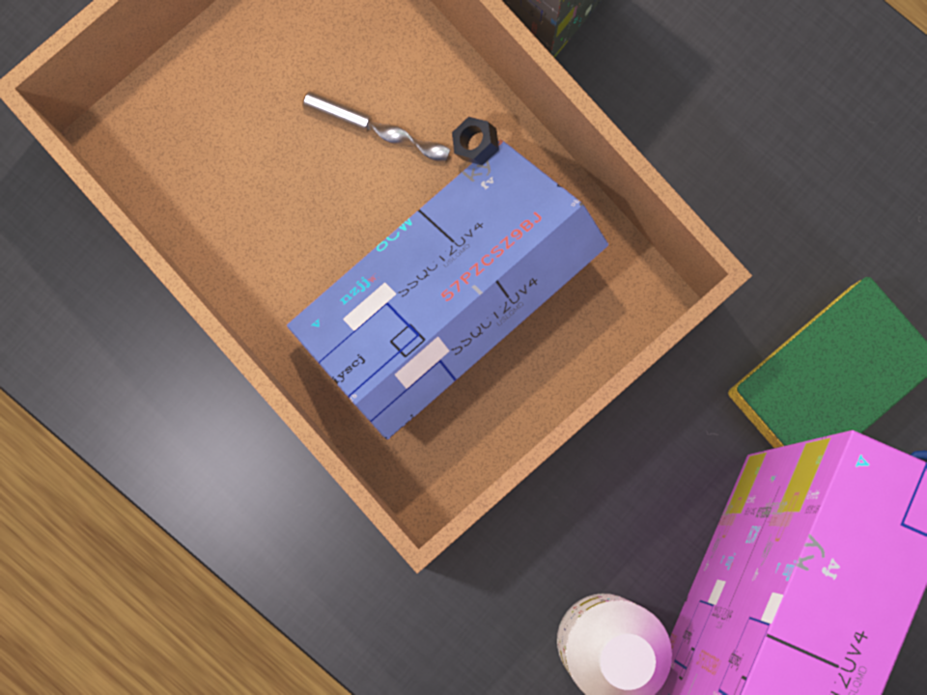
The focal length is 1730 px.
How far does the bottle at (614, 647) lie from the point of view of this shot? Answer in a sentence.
The bottle at (614, 647) sits about 943 mm away.
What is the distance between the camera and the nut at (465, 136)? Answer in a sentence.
Its depth is about 1102 mm.
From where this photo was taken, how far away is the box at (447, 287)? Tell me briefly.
Depth: 1048 mm.
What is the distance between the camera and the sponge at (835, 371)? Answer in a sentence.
That's 1084 mm.
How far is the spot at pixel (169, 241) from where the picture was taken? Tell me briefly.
Maybe 1130 mm.
